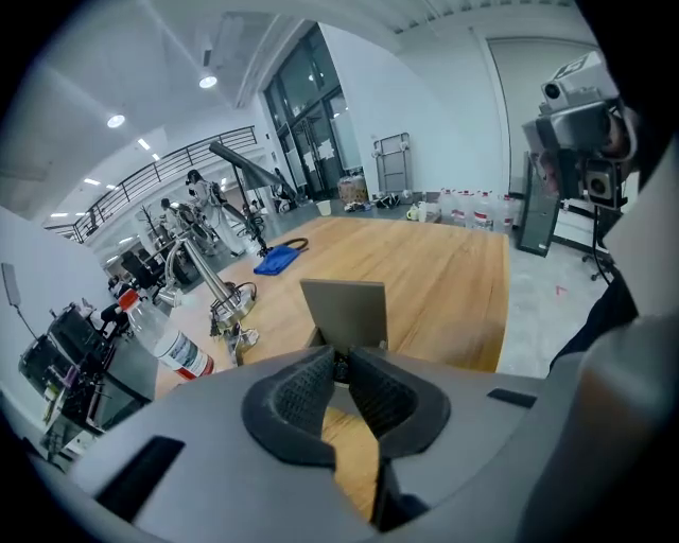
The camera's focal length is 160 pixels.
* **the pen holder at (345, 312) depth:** 0.15m
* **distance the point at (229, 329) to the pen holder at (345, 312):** 0.37m
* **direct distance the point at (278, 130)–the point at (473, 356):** 6.63m
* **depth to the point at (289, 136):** 4.01m
